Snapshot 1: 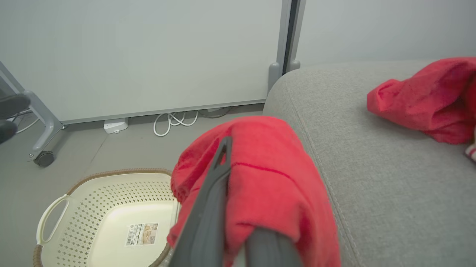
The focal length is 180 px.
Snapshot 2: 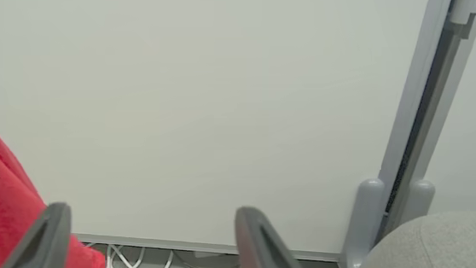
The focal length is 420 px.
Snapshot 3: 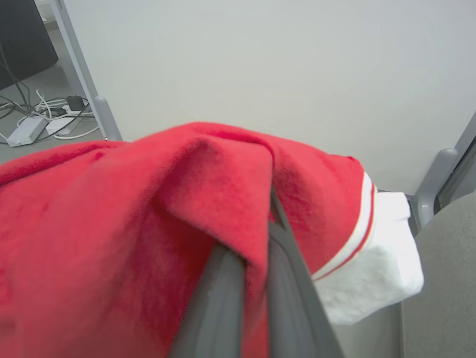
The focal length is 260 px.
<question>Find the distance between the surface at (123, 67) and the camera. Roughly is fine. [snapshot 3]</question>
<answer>About 27 in.</answer>
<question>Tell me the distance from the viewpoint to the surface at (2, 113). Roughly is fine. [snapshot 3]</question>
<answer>I'd say 49 in.</answer>
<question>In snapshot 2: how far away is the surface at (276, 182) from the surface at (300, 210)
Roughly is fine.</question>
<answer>Roughly 3 in in a straight line.</answer>
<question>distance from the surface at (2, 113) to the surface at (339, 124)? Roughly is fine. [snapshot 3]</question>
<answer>59 in or so.</answer>
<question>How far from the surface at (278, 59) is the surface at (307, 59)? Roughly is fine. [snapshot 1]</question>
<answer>Somewhere around 5 in.</answer>
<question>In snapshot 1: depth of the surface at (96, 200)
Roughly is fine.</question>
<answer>It's 19 in away.</answer>
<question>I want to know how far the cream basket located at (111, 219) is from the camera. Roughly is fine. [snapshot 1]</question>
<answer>20 in, roughly.</answer>
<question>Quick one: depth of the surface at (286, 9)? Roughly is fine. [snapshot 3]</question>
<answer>The camera is 19 in from the surface at (286, 9).</answer>
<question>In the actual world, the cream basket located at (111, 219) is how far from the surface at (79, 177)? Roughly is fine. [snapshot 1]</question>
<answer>Estimated: 10 in.</answer>
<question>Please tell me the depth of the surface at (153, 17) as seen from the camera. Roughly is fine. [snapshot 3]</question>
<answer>Roughly 23 in.</answer>
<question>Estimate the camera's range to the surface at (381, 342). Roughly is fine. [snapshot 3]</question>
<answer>The surface at (381, 342) sits about 18 in away.</answer>
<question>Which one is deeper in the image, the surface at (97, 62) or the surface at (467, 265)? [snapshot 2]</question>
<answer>The farther one is the surface at (97, 62).</answer>
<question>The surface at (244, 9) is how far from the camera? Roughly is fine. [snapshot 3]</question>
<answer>Estimated at 20 in.</answer>
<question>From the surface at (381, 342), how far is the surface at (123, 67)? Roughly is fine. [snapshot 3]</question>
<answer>Just about 34 in.</answer>
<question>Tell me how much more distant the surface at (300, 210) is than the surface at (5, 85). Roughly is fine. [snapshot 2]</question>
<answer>It's 4 in farther away.</answer>
